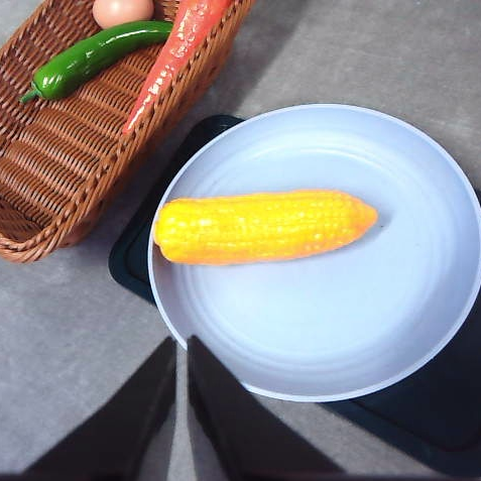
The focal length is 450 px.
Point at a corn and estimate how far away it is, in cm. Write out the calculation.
Pixel: (264, 225)
Endpoints: (153, 235), (376, 219)
Size in the image = √((376 − 153)² + (235 − 219)²) = 224 px
Real size ≈ 13.8 cm
Distance from the camera = focal length × real size ÷ size in the image = 450 × 13.8 ÷ 224 = 27.7 cm
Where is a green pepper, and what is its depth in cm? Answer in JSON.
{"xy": [95, 55], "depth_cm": 40.5}
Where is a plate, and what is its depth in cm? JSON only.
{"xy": [413, 333], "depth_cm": 25.3}
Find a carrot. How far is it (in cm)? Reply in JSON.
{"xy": [175, 55], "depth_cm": 35.0}
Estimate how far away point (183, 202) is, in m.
0.295
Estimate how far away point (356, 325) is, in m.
0.273
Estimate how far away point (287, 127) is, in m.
0.330
